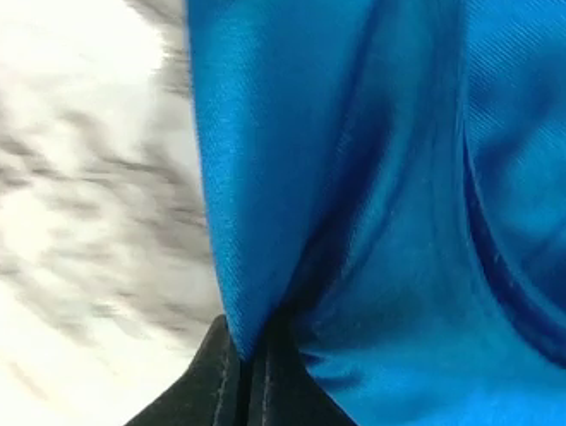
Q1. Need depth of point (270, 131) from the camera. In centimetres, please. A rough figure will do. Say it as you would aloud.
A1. Twelve centimetres

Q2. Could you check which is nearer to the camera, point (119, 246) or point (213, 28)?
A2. Point (213, 28)

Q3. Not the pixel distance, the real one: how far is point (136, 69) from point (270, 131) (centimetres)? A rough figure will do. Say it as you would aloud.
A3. Three centimetres

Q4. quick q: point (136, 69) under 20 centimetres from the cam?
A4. Yes

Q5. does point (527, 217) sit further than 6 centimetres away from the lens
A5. Yes

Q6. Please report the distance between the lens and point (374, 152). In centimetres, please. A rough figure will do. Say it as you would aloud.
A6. Thirteen centimetres

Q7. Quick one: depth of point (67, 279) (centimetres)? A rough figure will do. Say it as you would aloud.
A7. Fifteen centimetres

